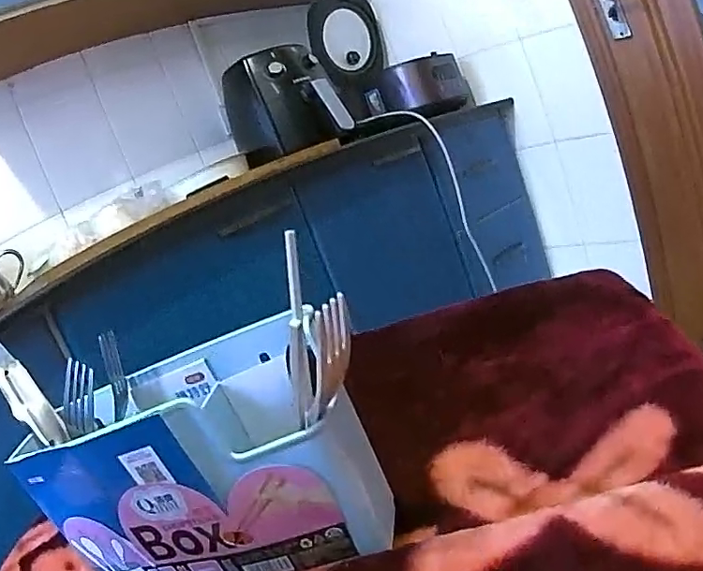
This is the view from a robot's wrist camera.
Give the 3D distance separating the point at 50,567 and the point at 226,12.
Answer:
1.52 metres.
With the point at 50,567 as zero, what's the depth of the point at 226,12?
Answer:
1.13 metres.
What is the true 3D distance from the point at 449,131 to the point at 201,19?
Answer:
0.77 metres.
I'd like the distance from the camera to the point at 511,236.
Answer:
1.47 metres.
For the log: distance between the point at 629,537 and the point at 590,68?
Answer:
1.37 metres.
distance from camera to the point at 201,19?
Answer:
1.48 metres.
